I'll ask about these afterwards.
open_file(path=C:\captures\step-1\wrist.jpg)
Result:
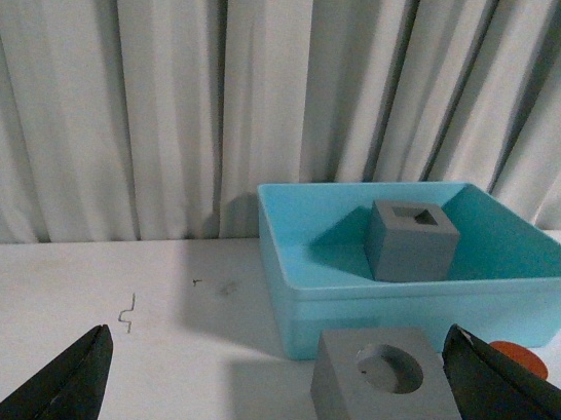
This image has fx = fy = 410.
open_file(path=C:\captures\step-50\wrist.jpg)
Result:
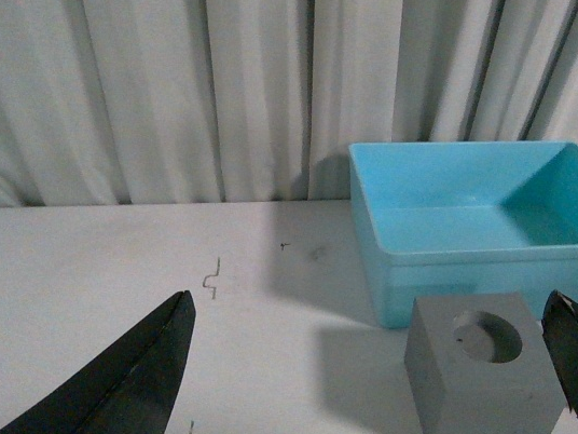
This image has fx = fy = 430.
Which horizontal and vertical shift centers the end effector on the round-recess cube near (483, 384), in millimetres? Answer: You'd go 99mm right and 175mm down.
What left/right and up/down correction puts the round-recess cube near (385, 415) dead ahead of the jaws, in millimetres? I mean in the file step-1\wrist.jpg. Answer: Translate 98mm right and 176mm down.
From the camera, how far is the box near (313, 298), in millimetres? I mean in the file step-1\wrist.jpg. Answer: Somewhere near 375mm.
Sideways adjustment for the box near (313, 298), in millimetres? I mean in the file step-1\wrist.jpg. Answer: 66mm right, more or less.
